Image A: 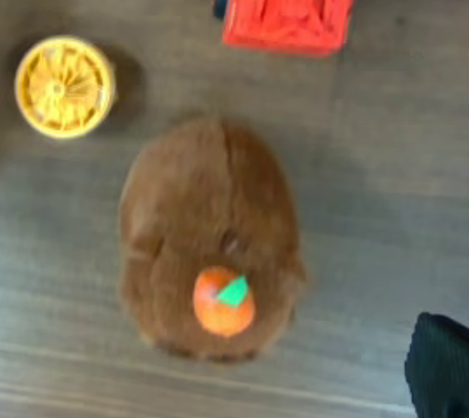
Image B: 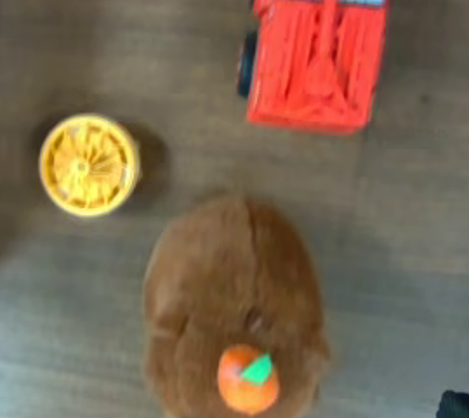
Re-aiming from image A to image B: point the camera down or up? up
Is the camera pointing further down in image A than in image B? yes
